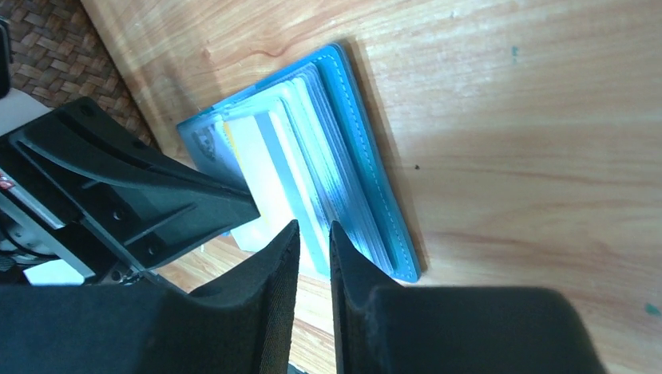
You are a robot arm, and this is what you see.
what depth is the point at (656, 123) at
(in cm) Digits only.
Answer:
7.9
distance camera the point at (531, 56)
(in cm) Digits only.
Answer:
8.9
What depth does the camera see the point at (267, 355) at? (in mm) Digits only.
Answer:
69
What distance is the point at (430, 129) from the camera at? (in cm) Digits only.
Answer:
11.8
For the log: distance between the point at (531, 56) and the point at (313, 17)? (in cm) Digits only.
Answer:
7.9
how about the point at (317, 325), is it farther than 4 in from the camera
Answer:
yes
